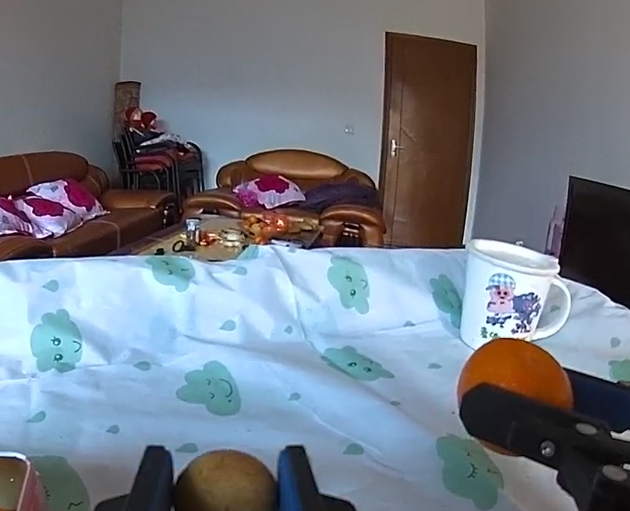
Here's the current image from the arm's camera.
depth to the surface at <360, 89> = 14.0 ft
depth to the surface at <553, 477> = 0.8 ft
depth to the surface at <546, 358> = 0.5 ft
